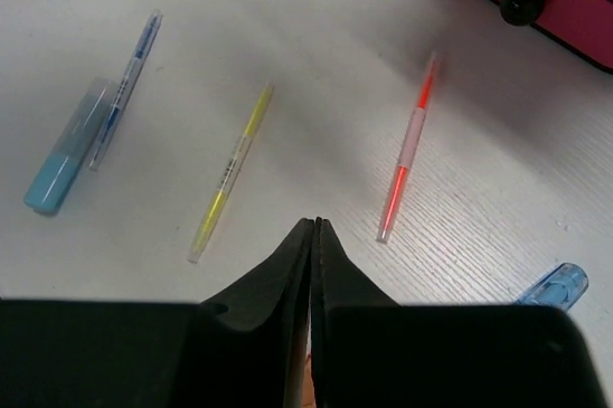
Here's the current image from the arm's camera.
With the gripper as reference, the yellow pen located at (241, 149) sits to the left.
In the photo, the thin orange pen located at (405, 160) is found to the right of the gripper.
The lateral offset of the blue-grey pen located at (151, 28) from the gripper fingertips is 15.8 centimetres to the left.
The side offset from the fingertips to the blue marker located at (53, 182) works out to 21.0 centimetres to the left.
